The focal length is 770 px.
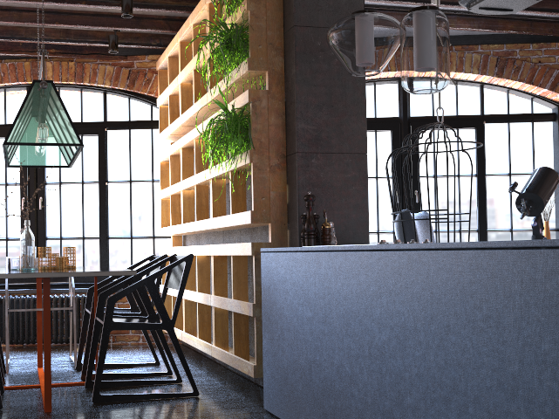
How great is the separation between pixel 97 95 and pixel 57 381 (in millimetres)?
40639

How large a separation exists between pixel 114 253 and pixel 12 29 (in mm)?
38181

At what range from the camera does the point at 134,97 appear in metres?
7.09

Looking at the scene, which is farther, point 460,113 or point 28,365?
point 460,113

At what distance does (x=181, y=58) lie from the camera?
236 inches

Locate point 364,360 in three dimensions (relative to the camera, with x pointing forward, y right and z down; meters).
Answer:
(2.83, 0.31, 0.55)

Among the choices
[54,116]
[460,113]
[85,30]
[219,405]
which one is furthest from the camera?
[460,113]

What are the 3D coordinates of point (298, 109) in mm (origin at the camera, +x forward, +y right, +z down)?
(4121, 99, -526)

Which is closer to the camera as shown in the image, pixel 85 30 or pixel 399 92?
pixel 85 30

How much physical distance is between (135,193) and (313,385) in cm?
4165

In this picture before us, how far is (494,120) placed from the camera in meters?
7.40

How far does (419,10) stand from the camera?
317 centimetres

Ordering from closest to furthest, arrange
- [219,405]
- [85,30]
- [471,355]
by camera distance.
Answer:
[471,355] < [219,405] < [85,30]

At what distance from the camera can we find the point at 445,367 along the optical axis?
2.31 metres

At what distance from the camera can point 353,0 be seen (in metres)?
4.26

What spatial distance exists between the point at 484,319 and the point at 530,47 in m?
5.60

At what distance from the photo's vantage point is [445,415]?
7.58 ft

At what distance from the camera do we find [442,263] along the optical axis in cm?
233

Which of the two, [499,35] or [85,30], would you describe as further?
[499,35]

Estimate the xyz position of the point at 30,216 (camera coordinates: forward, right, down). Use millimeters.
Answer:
(7039, -2316, 59)

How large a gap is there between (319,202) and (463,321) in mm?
1961

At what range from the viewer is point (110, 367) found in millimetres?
5462

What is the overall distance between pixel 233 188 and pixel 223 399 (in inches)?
47.9
